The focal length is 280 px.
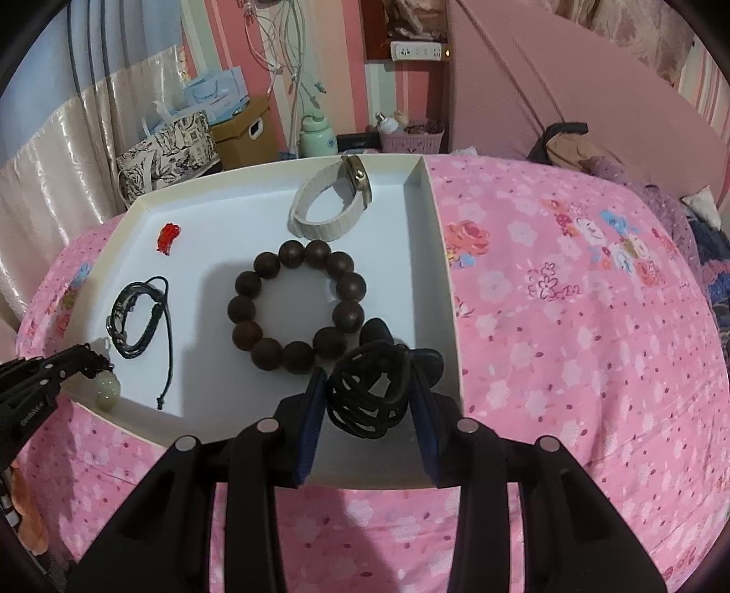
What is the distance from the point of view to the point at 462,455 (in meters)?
0.070

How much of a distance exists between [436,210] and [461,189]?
8.1cm

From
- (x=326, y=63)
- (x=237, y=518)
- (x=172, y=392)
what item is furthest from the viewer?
(x=326, y=63)

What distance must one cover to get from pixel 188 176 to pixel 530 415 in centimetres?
67.4

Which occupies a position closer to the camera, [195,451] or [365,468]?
[195,451]

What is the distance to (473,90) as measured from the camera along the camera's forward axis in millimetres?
563

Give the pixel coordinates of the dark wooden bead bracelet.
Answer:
(297, 306)

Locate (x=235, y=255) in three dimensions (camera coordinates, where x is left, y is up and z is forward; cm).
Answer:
(10.9, 3.7, 21.4)

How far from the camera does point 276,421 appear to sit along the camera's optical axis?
0.079 meters

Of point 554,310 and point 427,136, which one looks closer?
point 554,310

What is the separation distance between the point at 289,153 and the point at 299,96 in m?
0.227

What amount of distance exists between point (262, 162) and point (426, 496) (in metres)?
0.876

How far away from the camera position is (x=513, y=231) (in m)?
0.200

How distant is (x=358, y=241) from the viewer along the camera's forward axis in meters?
0.211

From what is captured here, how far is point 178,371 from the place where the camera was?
16.2cm

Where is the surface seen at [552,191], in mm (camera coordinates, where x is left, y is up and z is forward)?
(-190, 110, 225)

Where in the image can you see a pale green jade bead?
(108, 386)

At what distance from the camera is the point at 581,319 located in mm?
154

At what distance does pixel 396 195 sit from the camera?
0.238m
